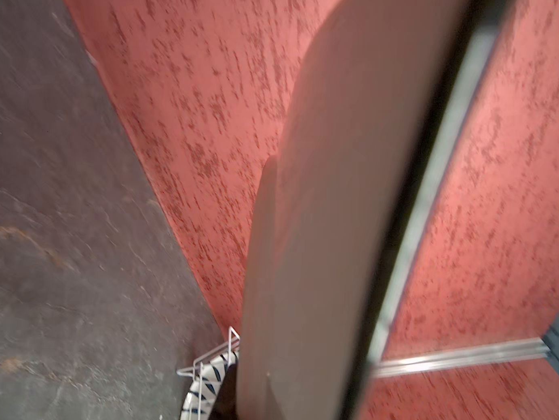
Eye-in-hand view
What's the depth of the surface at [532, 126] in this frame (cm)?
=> Around 52.6 centimeters.
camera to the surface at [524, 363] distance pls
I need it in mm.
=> 871 millimeters or so.
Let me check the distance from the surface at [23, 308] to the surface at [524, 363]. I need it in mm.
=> Best guess: 1220 millimeters.
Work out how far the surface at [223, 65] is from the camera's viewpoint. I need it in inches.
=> That's 17.9 inches.
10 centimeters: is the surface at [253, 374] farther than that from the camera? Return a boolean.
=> false
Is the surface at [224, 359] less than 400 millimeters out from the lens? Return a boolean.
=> false
